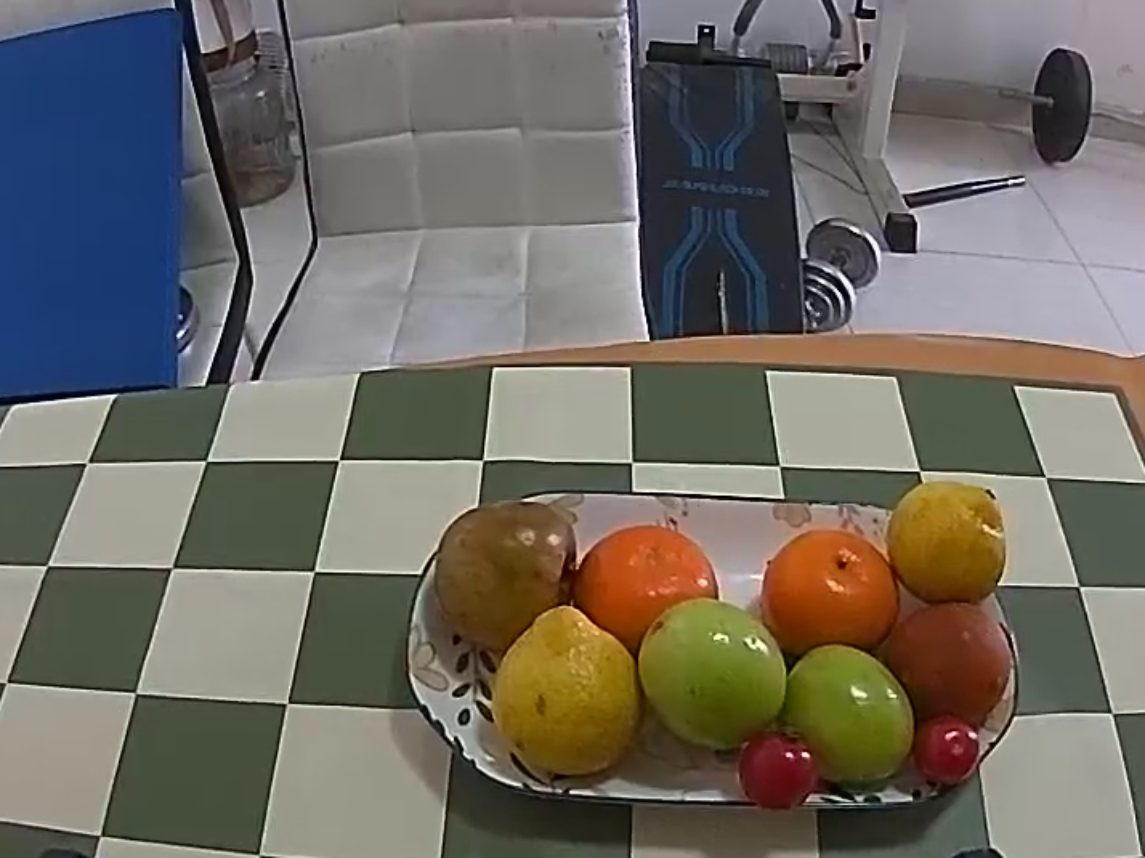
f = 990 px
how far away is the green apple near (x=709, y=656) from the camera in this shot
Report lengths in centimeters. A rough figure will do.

37 centimeters

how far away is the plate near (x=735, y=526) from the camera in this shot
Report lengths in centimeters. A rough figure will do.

47 centimeters

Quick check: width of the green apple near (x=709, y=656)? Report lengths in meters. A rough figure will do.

0.06 meters

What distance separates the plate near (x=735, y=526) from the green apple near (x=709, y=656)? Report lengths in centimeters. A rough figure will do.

12 centimeters

